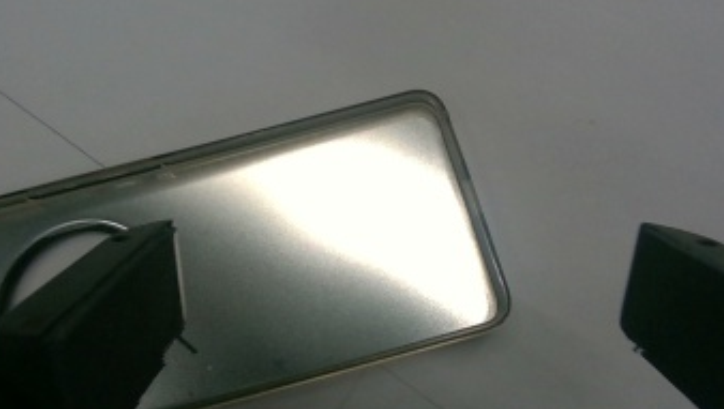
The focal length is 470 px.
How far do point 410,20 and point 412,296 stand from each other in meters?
0.099

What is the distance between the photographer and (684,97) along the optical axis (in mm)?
157

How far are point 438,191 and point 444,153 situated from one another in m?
0.014

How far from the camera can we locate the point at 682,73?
159 millimetres

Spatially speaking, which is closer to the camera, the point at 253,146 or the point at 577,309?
the point at 577,309

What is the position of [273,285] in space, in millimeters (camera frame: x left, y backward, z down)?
(28, -147, 26)

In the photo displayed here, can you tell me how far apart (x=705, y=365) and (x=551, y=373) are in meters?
0.064

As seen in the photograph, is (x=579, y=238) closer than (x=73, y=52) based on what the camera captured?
Yes

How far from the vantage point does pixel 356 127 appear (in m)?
0.160

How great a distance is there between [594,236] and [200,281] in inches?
4.96

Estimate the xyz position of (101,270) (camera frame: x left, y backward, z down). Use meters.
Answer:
(0.040, -0.071, 0.010)

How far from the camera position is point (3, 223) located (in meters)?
0.158

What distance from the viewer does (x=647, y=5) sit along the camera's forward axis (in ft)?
0.548

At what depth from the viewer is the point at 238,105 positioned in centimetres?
16.6

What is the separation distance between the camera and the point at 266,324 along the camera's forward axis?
0.144 m

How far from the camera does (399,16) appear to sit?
0.172 meters

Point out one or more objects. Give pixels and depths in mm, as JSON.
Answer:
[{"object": "case", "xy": [311, 238], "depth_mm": 151}]
